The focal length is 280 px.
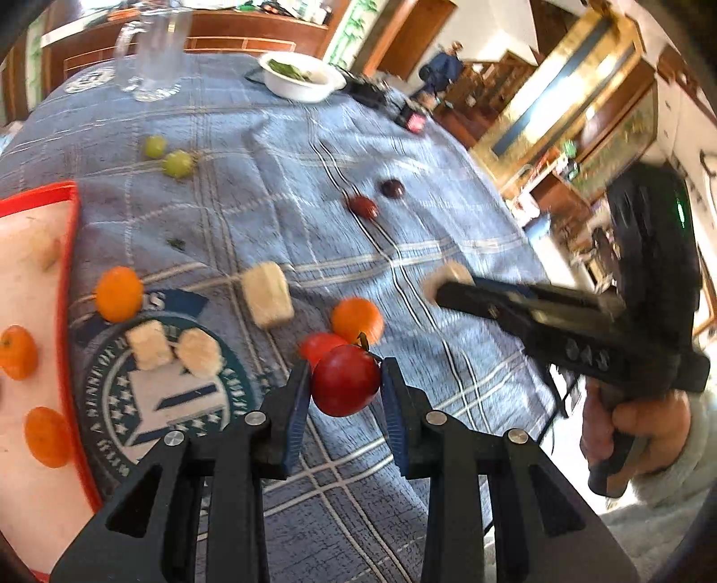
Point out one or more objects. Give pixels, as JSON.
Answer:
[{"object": "tray", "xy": [54, 224]}]

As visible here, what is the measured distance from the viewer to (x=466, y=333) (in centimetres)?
26.0

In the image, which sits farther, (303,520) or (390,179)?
(390,179)

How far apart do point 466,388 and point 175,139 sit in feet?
1.27

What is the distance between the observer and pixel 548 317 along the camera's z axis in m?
0.09

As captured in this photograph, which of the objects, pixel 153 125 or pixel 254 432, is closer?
pixel 254 432

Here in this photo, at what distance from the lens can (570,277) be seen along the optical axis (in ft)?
8.46

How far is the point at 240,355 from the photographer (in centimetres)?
16.8

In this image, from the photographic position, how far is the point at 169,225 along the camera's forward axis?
186 mm

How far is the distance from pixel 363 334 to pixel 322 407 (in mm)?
45

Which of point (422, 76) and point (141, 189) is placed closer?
point (141, 189)

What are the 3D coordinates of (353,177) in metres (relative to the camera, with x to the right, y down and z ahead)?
(0.010, -0.138, 0.307)

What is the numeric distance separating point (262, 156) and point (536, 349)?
283mm

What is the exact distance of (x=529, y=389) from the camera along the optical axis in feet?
0.83

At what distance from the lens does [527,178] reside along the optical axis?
1.79 m

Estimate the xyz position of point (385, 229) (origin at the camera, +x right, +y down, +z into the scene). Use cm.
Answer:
(4.2, -6.7, 28.0)

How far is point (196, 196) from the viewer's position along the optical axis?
0.21 m

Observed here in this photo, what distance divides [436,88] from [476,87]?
2.377 feet
